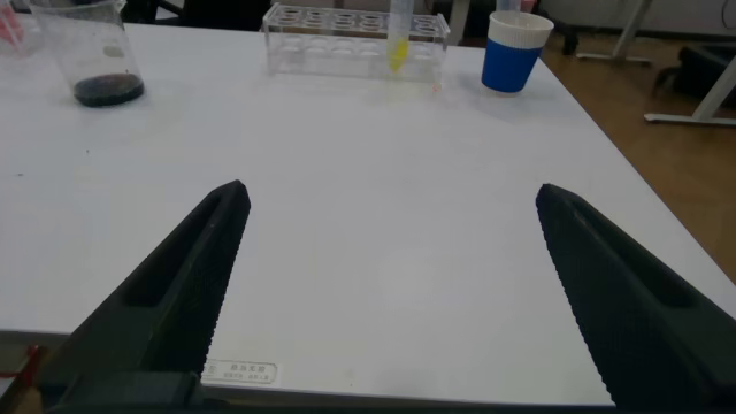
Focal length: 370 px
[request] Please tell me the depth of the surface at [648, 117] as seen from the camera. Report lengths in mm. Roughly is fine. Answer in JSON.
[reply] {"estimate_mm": 2023}
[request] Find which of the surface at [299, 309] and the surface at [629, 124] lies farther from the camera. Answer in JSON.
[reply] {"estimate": "surface at [629, 124]"}
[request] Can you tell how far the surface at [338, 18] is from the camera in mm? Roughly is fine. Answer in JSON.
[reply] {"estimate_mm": 499}
